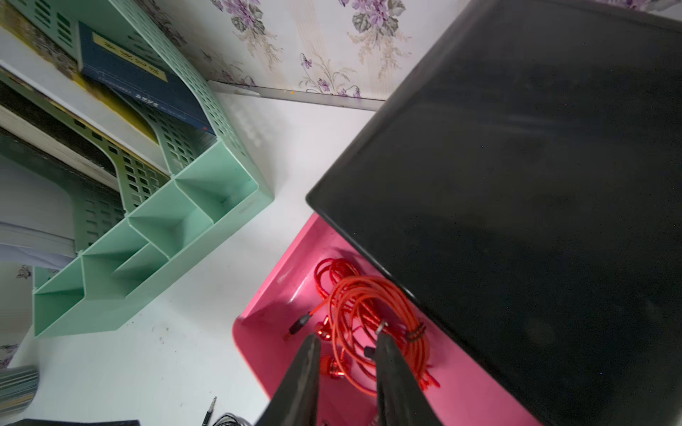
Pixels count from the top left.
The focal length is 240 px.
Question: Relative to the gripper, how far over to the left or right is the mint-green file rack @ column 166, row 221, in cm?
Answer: left by 27.0

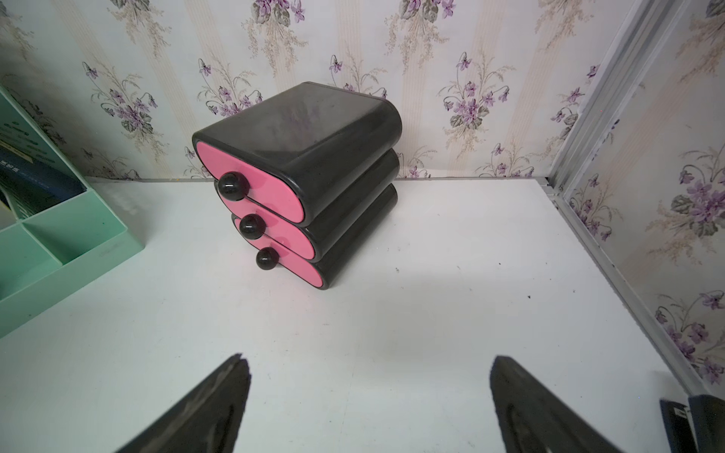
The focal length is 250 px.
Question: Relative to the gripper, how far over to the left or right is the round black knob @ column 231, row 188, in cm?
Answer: left by 14.1

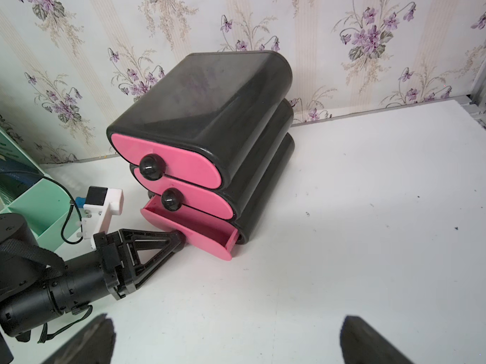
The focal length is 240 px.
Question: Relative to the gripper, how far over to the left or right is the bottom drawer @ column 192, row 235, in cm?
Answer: left by 4.7

